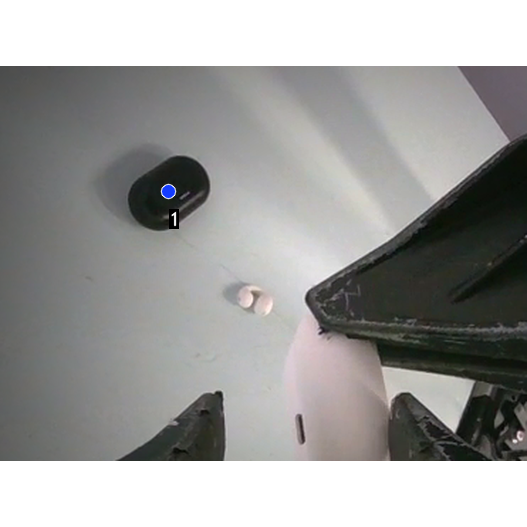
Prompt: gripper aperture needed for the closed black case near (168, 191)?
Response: 1.6 inches

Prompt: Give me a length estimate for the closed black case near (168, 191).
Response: 2.4 inches

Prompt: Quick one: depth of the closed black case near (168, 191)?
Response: 16.5 inches

